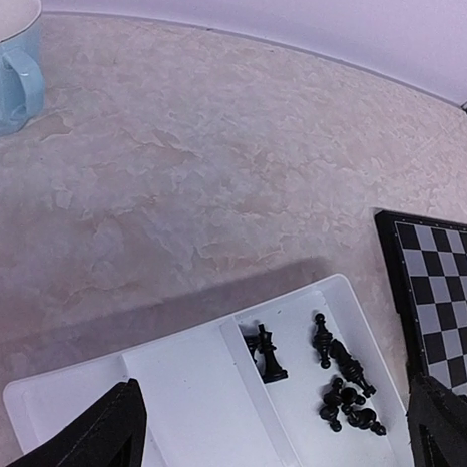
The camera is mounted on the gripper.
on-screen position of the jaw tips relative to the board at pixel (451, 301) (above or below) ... below
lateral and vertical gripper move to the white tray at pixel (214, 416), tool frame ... left: 2 inches; down: 5 inches
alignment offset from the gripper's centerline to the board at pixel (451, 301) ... right: 8 inches; down: 6 inches
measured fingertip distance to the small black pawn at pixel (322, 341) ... 8 inches
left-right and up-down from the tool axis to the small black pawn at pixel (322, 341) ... right: 2 inches; down: 5 inches
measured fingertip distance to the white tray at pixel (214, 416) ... 6 inches
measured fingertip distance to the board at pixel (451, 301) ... 13 inches
